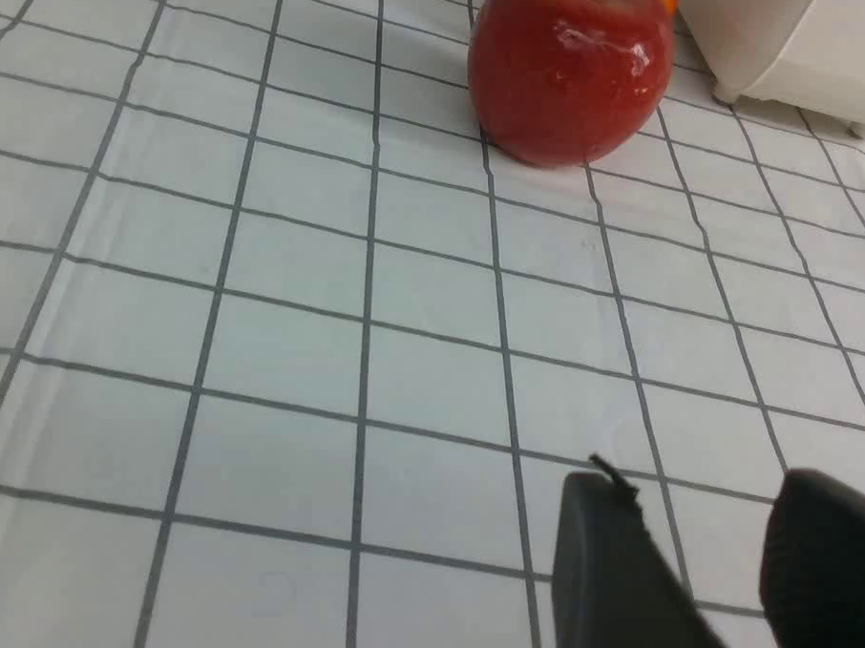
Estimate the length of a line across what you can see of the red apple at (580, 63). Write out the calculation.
Actual size ~ 7.6 cm
Edges: (468, 63), (670, 63)
Apparent size = 670 - 468 = 202 px
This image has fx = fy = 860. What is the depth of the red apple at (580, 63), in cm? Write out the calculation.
Distance = focal length * actual size / apparent size = 860 * 7.6 / 202 = 32.4 cm
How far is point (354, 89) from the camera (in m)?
0.366
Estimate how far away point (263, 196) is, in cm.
30.1
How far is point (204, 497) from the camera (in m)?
0.213
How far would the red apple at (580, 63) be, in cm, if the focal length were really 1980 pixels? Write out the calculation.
Distance = focal length * actual size / apparent size = 1980 * 7.6 / 202 = 74.5 cm
